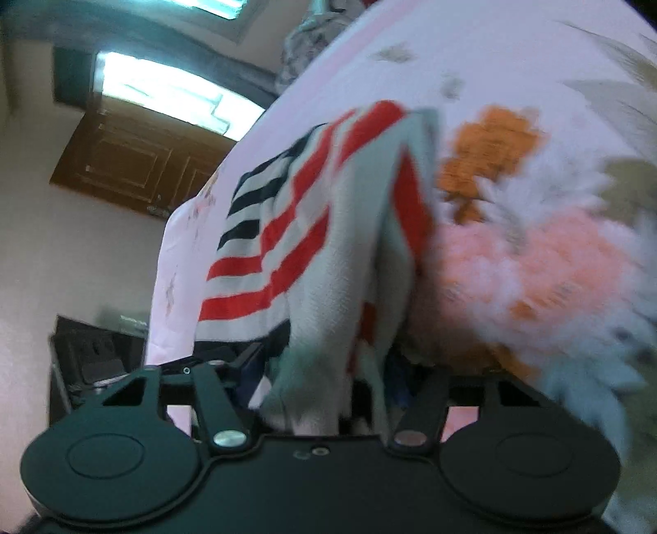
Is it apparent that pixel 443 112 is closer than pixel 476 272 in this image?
No

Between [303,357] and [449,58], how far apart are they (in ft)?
0.648

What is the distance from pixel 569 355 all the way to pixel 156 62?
2.189 metres

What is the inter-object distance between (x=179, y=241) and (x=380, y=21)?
721 mm

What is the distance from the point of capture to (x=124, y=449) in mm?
45

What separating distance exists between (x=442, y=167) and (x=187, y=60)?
1986 mm

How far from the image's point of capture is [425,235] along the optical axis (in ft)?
0.447

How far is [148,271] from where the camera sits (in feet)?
6.855

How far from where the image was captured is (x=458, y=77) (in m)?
0.140

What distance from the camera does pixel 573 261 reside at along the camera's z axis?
0.268 ft

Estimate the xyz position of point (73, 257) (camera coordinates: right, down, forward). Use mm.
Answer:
(-1848, -167, 1707)

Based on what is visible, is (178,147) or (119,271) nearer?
(119,271)

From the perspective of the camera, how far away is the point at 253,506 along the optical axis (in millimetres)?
39

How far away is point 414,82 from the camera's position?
0.563 ft

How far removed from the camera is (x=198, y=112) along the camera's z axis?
3.522 meters

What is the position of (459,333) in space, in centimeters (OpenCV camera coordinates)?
(5.7, 2.2, 11.7)

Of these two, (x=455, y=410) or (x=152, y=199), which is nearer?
(x=455, y=410)

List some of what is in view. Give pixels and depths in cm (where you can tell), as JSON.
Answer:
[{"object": "bright window", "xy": [172, 98]}, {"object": "sweater", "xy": [311, 246]}, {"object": "wooden door", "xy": [136, 164], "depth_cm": 200.6}]
